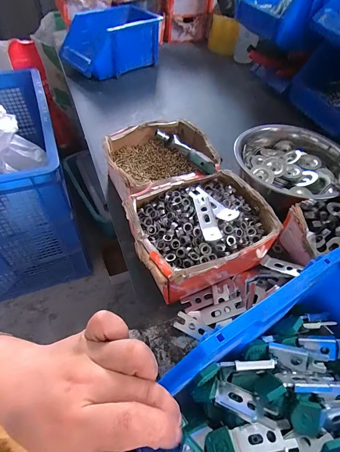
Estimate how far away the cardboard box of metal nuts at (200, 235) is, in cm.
35.6
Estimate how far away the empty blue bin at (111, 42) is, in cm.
74.5
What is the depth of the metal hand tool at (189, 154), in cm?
42.9
